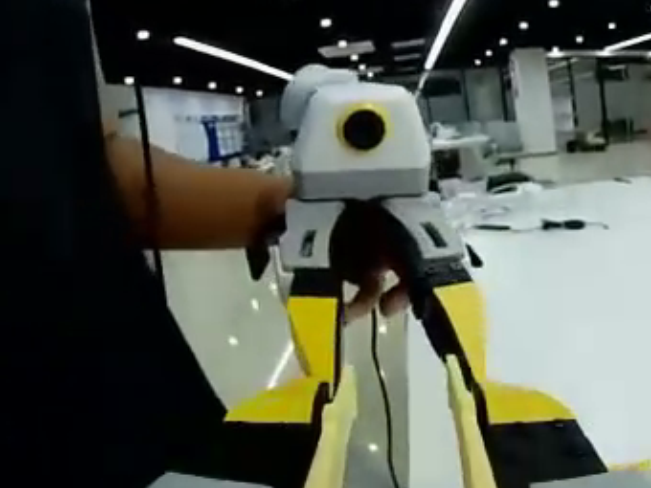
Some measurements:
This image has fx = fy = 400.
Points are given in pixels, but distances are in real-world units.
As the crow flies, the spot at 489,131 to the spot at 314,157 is 602.6 cm.
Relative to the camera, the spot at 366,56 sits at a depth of 532.8 cm.
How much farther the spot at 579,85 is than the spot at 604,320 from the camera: 419.4 cm.
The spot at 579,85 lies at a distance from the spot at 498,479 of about 640.3 cm.
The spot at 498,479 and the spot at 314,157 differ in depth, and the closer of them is the spot at 498,479.
